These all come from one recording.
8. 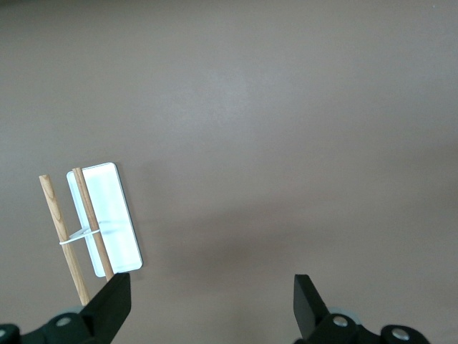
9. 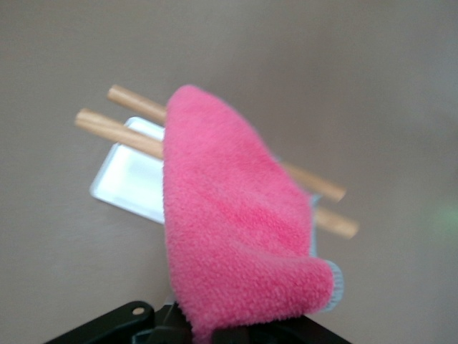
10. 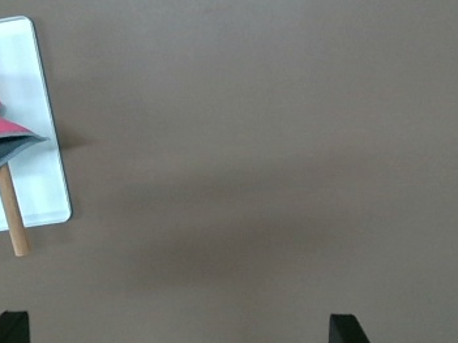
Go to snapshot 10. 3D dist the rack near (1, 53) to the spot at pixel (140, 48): 0.15 m
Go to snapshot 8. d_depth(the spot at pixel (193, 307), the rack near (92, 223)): 0.14 m
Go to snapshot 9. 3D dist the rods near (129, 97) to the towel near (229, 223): 0.17 m
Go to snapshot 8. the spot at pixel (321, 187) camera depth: 0.59 m
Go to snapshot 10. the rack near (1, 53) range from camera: 0.54 m
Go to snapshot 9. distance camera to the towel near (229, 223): 0.12 m
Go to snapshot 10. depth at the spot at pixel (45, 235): 0.61 m
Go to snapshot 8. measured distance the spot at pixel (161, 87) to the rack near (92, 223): 0.29 m
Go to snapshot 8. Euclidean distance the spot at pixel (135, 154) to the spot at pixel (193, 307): 0.36 m
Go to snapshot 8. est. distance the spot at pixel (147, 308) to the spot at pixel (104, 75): 0.51 m
